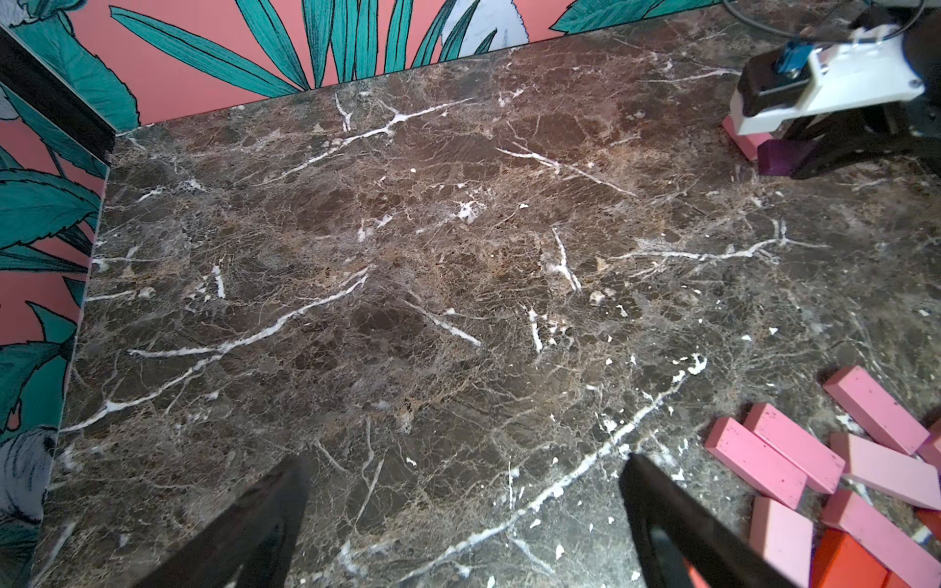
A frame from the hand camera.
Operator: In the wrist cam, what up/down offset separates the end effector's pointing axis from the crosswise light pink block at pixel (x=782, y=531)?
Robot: 165 mm down in the wrist view.
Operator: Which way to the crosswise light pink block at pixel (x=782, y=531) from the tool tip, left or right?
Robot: Right, no doubt.
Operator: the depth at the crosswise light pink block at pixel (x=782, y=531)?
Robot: Roughly 234 mm from the viewpoint.
